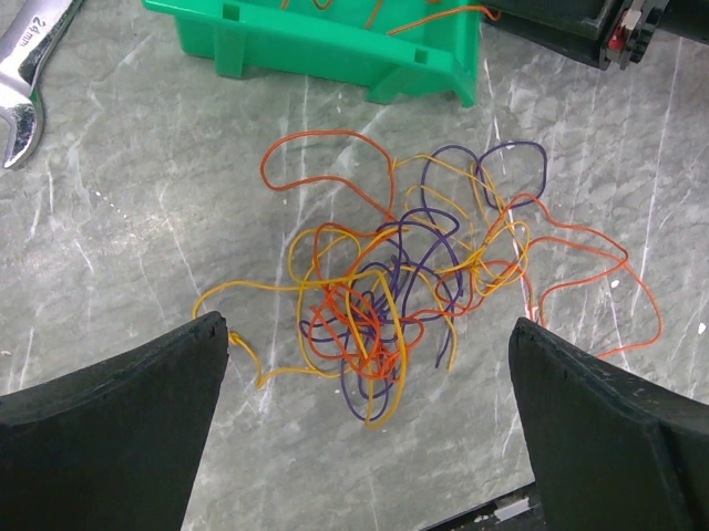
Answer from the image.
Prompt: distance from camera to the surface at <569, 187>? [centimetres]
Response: About 34.9 cm from the camera.

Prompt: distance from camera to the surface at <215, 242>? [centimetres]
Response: About 28.8 cm from the camera.

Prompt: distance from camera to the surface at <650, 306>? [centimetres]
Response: About 37.6 cm from the camera.

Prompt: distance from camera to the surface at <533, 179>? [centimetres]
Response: About 34.0 cm from the camera.

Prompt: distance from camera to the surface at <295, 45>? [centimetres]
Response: About 24.4 cm from the camera.

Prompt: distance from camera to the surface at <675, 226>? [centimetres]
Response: About 37.8 cm from the camera.

